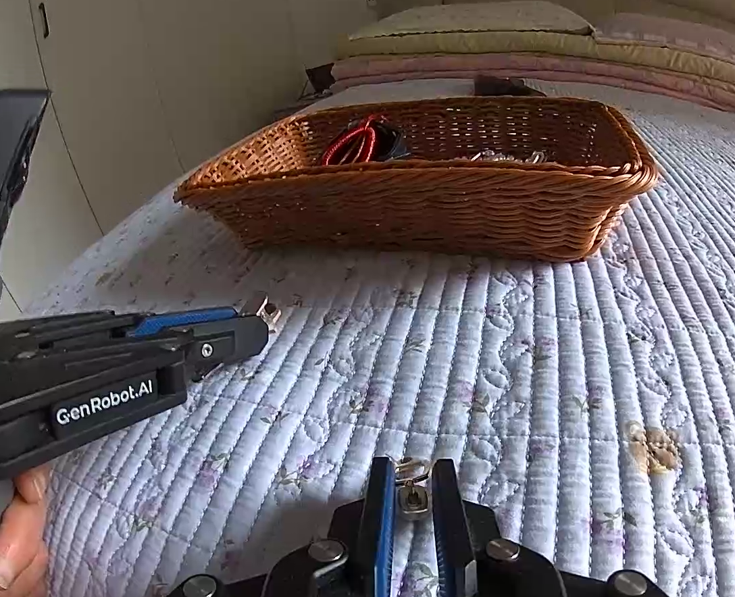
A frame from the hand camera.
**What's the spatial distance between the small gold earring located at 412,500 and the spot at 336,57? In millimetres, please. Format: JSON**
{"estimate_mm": 1314}

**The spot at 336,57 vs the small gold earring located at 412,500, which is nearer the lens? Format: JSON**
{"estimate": "small gold earring located at 412,500"}

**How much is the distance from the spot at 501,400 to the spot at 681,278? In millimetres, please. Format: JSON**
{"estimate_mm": 140}

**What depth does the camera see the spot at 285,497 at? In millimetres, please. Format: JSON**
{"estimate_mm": 131}

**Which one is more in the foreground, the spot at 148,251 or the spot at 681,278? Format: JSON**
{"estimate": "spot at 681,278"}

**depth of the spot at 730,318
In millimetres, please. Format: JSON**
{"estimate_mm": 152}

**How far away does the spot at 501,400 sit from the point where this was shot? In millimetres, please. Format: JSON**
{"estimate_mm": 147}

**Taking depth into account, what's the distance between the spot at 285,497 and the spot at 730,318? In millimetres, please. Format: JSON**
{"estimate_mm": 224}

